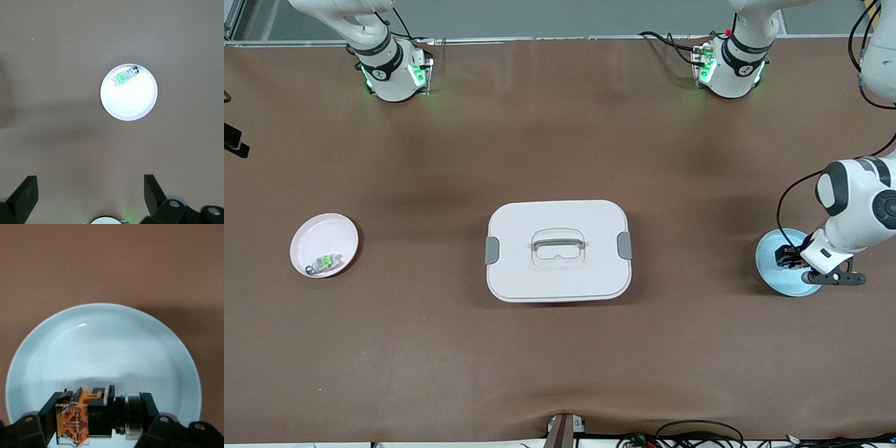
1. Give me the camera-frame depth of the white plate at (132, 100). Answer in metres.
The depth is 0.608 m.
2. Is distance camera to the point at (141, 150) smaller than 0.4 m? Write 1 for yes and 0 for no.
0
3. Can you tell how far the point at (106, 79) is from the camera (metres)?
I'd estimate 0.584 m.
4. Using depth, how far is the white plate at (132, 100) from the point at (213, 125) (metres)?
Somewhere around 0.299 m.
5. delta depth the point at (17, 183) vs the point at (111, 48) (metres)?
The point at (17, 183) is 0.086 m farther back.
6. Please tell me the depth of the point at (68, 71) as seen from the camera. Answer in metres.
The camera is 0.583 m from the point at (68, 71).
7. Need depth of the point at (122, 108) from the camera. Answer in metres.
0.613 m.
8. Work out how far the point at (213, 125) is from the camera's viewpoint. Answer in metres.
I'd say 0.641 m.
